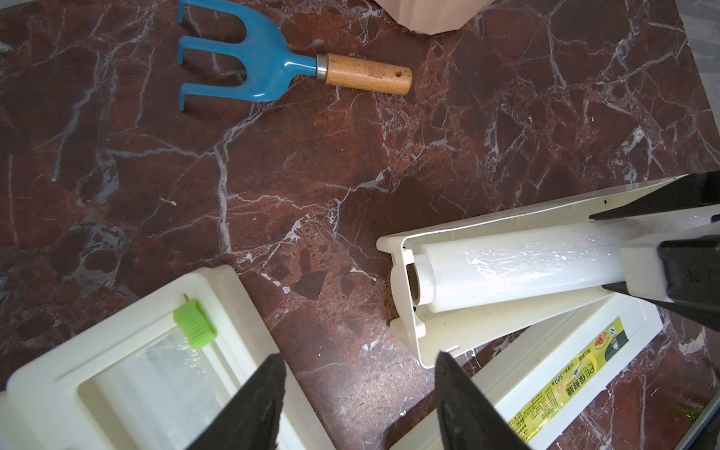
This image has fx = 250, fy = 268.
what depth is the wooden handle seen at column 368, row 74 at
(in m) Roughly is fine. about 0.22 meters
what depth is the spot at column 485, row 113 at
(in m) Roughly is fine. about 0.28 meters
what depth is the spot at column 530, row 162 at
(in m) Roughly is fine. about 0.29 meters
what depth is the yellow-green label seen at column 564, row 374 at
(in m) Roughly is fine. about 0.26 meters
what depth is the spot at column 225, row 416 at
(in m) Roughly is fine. about 0.07 meters
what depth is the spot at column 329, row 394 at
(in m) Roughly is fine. about 0.22 meters
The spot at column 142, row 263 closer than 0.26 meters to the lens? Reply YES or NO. YES
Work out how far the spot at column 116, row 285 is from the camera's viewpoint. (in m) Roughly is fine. about 0.19 meters
